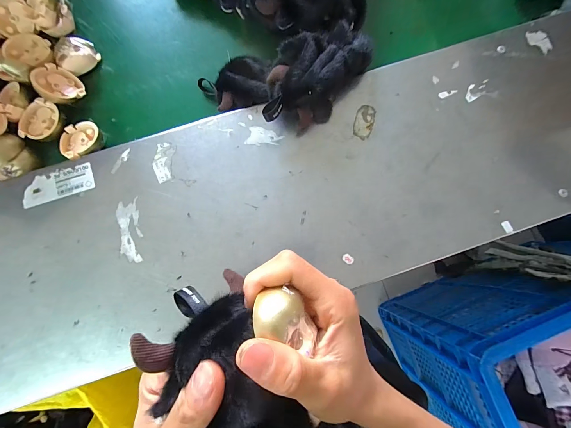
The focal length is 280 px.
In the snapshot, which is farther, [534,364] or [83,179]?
[534,364]

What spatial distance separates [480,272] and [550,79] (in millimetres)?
729

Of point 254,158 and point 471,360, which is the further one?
point 471,360

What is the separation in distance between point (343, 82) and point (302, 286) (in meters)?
0.254

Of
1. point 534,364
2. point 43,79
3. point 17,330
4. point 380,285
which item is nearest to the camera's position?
point 17,330

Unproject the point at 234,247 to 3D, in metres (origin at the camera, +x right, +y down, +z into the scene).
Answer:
(-0.056, 0.037, 0.307)

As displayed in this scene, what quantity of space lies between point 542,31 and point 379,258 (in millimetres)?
357

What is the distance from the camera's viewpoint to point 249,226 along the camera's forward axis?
1.023 feet

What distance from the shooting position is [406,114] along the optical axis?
334 mm

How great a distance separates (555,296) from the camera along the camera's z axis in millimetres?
571

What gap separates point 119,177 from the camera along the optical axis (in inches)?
12.47

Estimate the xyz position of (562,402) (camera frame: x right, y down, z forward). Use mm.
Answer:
(501, 341, 501)

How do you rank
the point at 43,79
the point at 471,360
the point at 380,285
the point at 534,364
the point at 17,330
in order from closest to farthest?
the point at 17,330
the point at 43,79
the point at 471,360
the point at 534,364
the point at 380,285

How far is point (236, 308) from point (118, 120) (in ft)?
1.037

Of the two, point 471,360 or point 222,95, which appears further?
point 471,360

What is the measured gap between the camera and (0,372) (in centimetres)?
28.9

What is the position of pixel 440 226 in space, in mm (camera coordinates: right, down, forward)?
(178, 14, 318)

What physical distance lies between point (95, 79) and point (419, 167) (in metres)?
0.427

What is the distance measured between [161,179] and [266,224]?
5.18 inches

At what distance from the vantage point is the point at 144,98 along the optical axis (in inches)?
14.38

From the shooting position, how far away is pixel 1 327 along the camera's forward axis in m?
0.291

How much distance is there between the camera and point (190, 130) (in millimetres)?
328

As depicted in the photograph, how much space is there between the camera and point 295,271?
170mm
